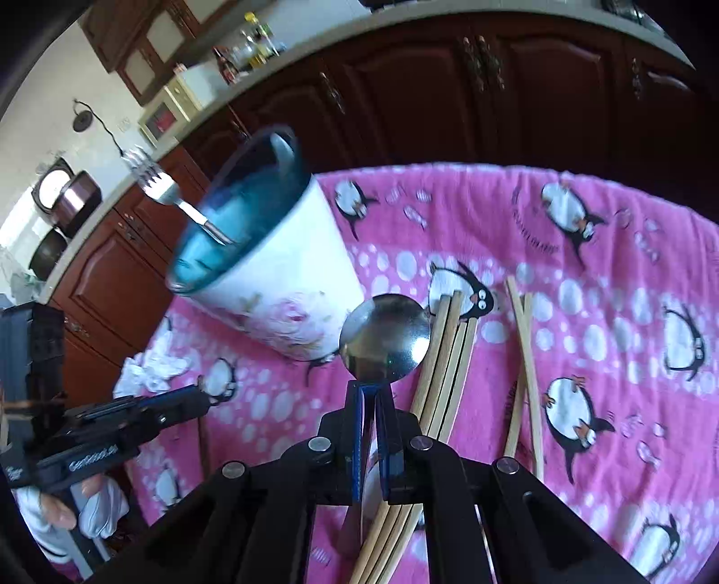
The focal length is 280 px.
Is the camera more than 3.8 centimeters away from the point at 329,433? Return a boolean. True
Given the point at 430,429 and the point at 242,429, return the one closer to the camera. The point at 430,429.
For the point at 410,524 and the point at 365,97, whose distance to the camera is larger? The point at 365,97.
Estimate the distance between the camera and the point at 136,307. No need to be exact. 84 centimeters.
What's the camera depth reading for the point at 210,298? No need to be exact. 13 centimeters.
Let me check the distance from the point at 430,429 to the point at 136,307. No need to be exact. 118 centimeters.
